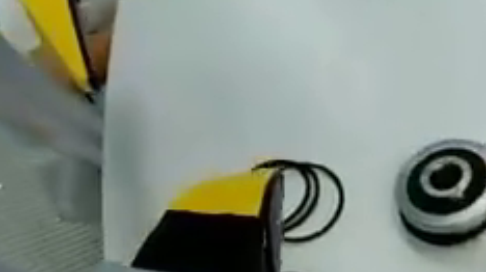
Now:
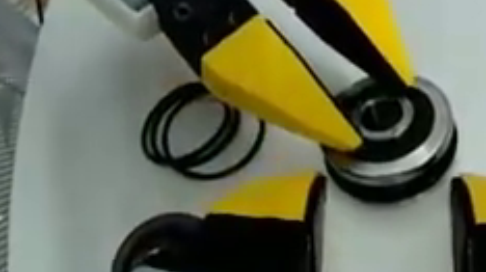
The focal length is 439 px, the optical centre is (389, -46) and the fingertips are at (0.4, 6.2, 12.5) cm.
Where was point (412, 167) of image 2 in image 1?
[471, 217]
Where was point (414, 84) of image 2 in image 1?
[470, 148]
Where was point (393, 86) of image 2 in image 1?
[453, 151]
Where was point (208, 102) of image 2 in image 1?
[290, 171]
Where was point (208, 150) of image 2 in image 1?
[297, 213]
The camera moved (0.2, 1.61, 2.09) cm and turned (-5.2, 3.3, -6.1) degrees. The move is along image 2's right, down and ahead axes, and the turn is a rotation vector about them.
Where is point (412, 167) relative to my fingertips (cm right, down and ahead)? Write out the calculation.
Same point in image 1: (471, 217)
Lens distortion: too large to triangulate
Depth by eye ≈ 11.2 cm
Right of the camera ≈ 0.6 cm
Down from the camera ≈ 5.9 cm
Offset = (right, down, depth) - fingertips = (0.6, 5.9, 11.2) - (0.4, 6.2, 12.5) = (0.2, -0.3, -1.3) cm
Between the fingers? yes
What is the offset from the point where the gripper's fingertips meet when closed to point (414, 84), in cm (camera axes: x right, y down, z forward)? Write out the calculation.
Same point in image 1: (470, 148)
Lens distortion: too large to triangulate
Depth by eye ≈ 13.1 cm
Right of the camera = (x - centre x) × depth / focal length = (414 - 389) × 13.1 / 439 = 0.7 cm
Down from the camera = (y - centre y) × depth / focal length = (84 - (-46)) × 13.1 / 439 = 3.9 cm
Offset = (right, down, depth) - fingertips = (0.7, 3.9, 13.1) - (0.4, 6.2, 12.5) = (0.3, -2.3, 0.6) cm
Between the fingers? no
